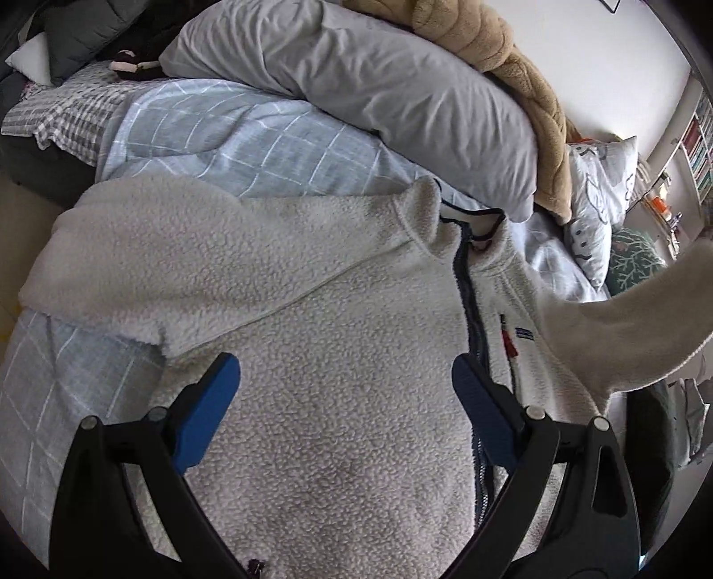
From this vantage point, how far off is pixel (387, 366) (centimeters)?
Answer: Looks like 22.4 cm.
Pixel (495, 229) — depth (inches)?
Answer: Around 13.3 in.
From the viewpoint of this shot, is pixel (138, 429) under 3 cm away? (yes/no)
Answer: No
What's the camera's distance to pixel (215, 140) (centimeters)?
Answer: Roughly 31.4 cm from the viewpoint.
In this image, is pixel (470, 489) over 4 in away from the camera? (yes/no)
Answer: Yes
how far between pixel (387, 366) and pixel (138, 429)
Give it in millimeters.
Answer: Estimated: 198 mm.
